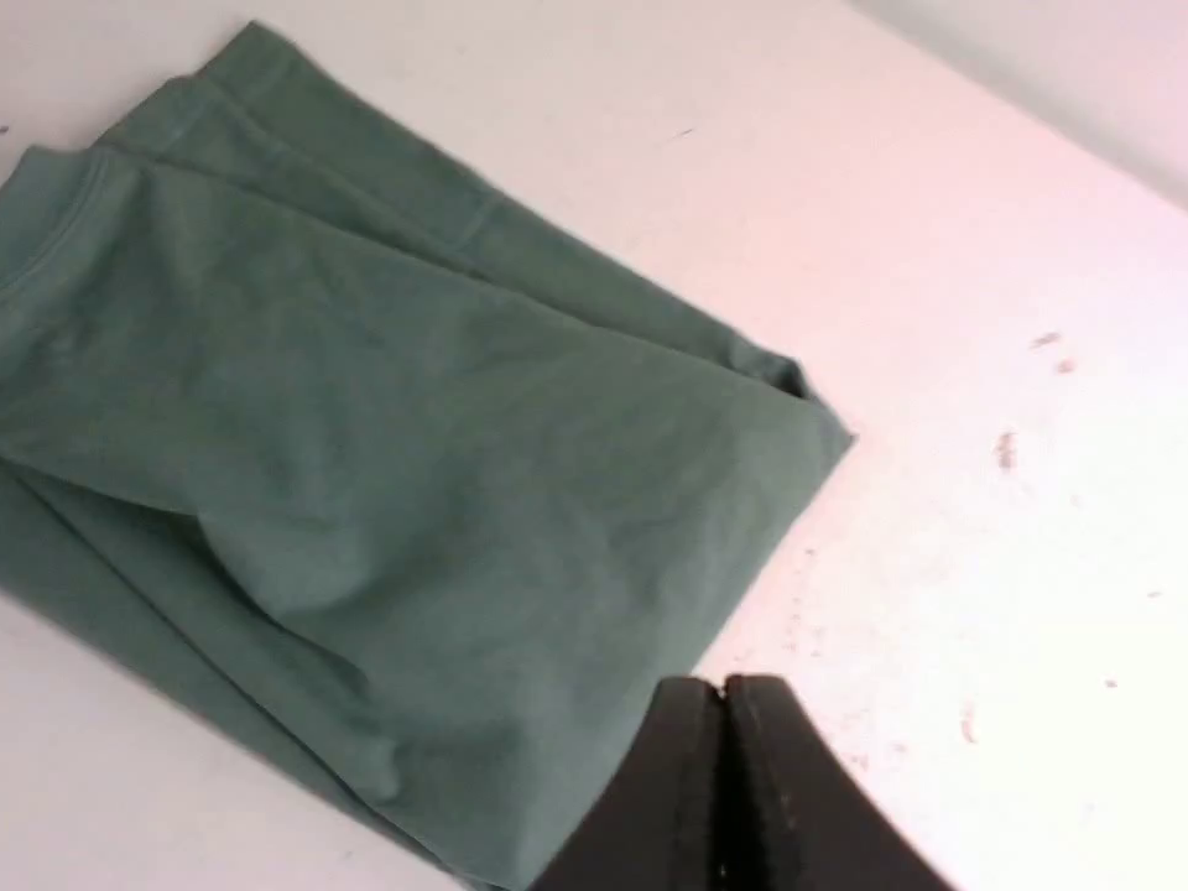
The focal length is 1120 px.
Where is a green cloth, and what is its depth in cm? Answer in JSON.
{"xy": [318, 431], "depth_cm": 42.8}
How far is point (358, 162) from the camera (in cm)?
50.6
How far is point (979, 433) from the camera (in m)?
0.53
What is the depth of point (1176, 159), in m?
0.61
